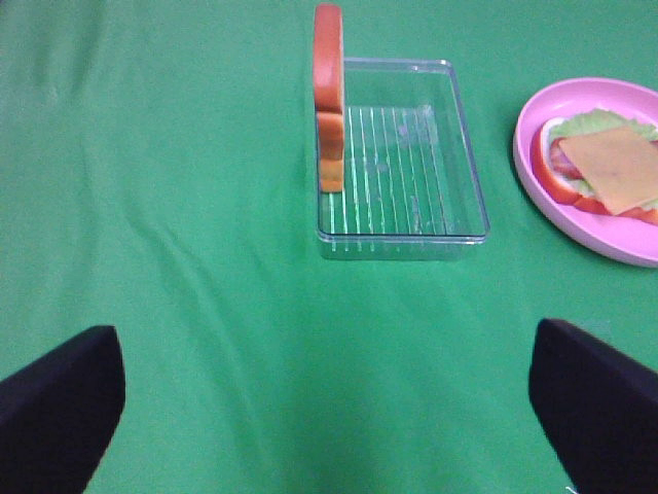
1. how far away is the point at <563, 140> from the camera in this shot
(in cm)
46.2 centimetres
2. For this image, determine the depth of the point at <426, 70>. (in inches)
19.0 inches
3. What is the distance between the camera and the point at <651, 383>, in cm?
8.9 centimetres
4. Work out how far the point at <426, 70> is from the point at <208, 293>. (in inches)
11.3 inches
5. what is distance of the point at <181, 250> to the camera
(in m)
0.407 metres
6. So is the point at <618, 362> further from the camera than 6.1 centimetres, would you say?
yes
